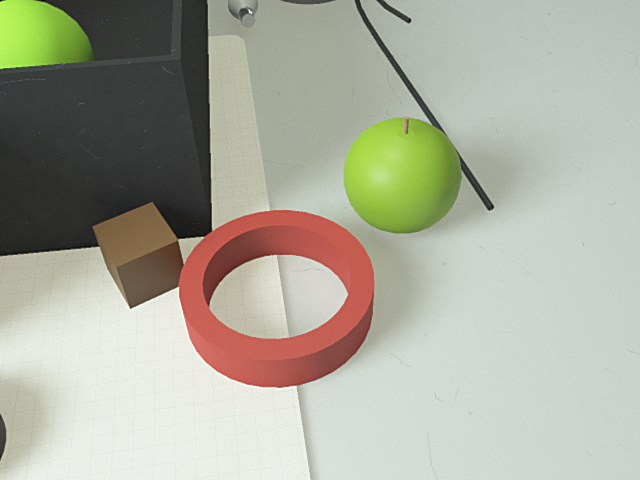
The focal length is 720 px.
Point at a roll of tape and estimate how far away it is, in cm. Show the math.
Location: (281, 354)
Edges: (179, 299), (373, 299)
Apparent size = 373 - 179 = 194 px
Physical size ≈ 9.7 cm
Distance from the camera = focal length · physical size / apparent size = 720 · 9.7 / 194 = 36.0 cm
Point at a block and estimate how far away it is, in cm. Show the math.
Location: (140, 254)
Edges: (124, 214), (161, 294)
Apparent size = √((161 - 124)² + (294 - 214)²) = 88 px
Physical size ≈ 4.7 cm
Distance from the camera = focal length · physical size / apparent size = 720 · 4.7 / 88 = 38.5 cm
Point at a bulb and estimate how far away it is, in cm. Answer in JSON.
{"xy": [244, 11], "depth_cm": 57.4}
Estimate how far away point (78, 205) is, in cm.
39.7
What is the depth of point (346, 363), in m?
0.367
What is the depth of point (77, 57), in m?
0.400
